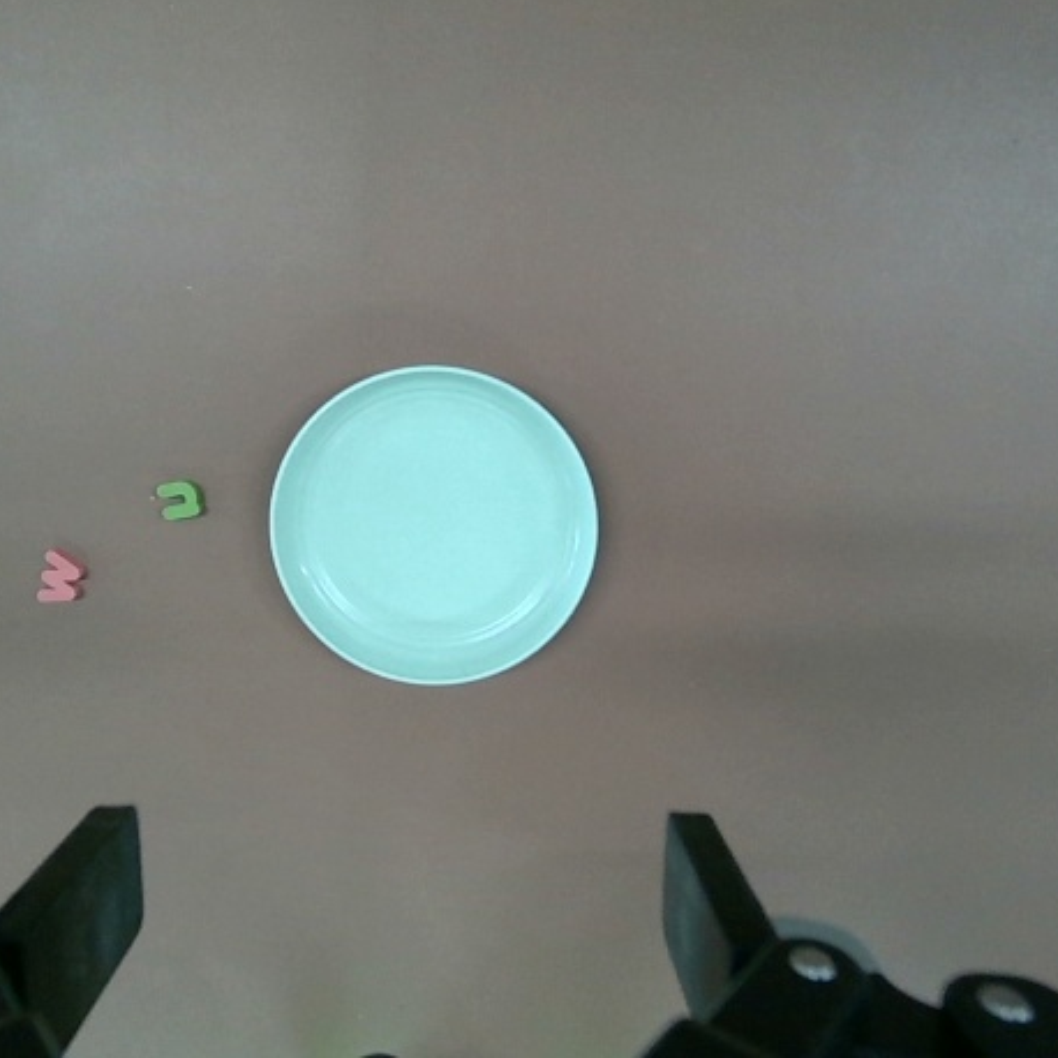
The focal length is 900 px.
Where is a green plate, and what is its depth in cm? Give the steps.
Pixel: (435, 525)
Edge pixels: (269, 525), (599, 525)
Size in the image = 599 - 269 = 330 px
Actual size: about 20.0 cm
Distance from the camera = focal length * actual size / size in the image = 900 * 20.0 / 330 = 54.5 cm
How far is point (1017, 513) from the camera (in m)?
0.555
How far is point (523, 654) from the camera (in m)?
0.560
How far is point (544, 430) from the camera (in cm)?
53.2
